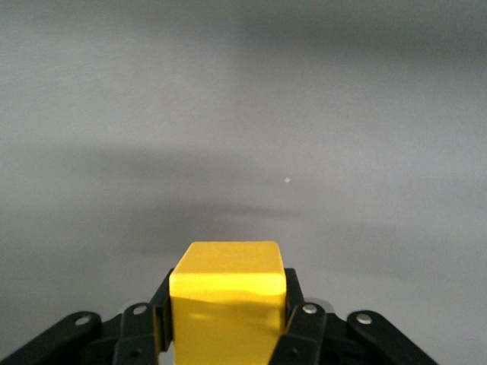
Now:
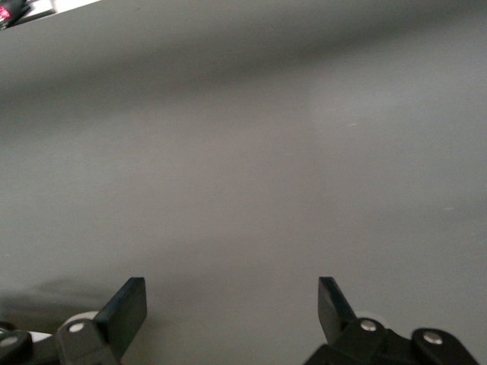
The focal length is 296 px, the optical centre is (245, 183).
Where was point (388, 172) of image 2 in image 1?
[318, 274]
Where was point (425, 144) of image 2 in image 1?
[391, 253]
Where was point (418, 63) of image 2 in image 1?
[436, 121]
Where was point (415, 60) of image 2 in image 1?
[433, 114]
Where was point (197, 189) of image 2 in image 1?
[6, 196]
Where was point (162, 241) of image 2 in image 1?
out of view
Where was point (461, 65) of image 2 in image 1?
out of view
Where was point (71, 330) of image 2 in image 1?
on the gripper
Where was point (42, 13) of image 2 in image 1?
out of view
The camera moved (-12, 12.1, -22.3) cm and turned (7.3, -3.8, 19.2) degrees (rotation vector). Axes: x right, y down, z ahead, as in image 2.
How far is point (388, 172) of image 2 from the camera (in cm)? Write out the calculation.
In image 1: (318, 274)
Lens distortion: small
Without the rotation = (318, 274) rotated by (-7.3, 3.8, -19.2) degrees = (377, 284)
Shift in y = 284 − 172 = 112 px
Pixels from centre = 284 − 183 = 101 px
Depth = (focal length × move down − pixels from centre × move ahead) ÷ shift = (296 × 12.1 − 101 × (-22.3)) ÷ 112 = (3581.6 − (-2252.3)) ÷ 112 = 5833.9 ÷ 112 = 52.1 cm
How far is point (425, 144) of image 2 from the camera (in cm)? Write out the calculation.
In image 1: (391, 253)
Lens distortion: small
Without the rotation = (391, 253) rotated by (-7.3, 3.8, -19.2) degrees = (443, 237)
Shift in y = 237 − 144 = 93 px
Pixels from centre = 237 − 183 = 54 px
Depth = (focal length × move down − pixels from centre × move ahead) ÷ shift = (296 × 12.1 − 54 × (-22.3)) ÷ 93 = (3581.6 − (-1204.2)) ÷ 93 = 4785.8 ÷ 93 = 51.5 cm
